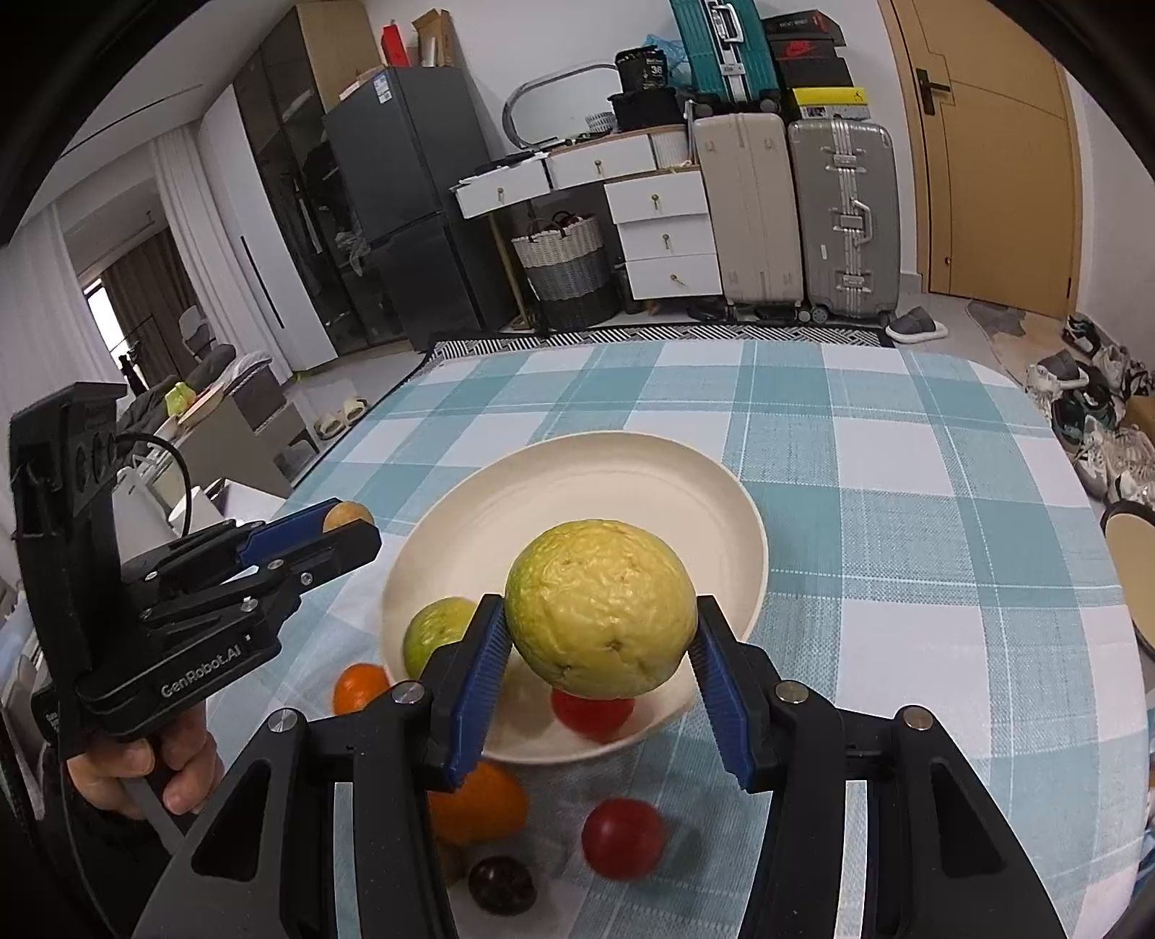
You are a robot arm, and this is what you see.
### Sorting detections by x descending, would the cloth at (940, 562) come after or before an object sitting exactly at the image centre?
Before

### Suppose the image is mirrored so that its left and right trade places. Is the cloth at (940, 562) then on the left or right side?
Left

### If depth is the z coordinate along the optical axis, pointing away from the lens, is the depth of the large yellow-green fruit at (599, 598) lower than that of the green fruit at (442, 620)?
Yes

